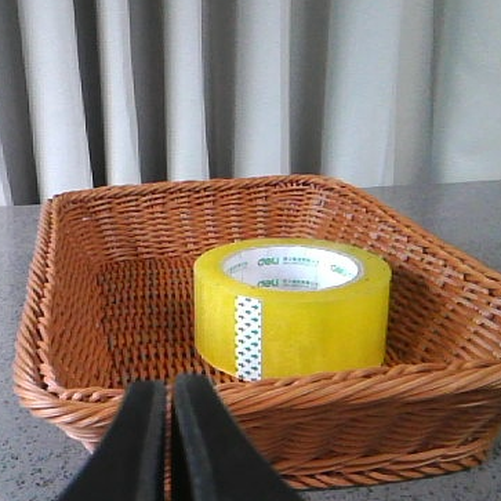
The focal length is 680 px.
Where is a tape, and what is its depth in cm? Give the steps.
Position in the image: (285, 307)
Opposite edges: (195, 309), (387, 309)
Span in pixels = 387 − 195 = 192 px
Physical span ≈ 10.2 cm
Distance from the camera = focal length × physical span / span in pixels = 680 × 10.2 / 192 = 36.1 cm
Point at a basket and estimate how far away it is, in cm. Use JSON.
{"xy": [478, 345], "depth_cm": 33.9}
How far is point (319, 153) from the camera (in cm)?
79.3
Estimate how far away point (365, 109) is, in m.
0.750
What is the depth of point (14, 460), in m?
0.320
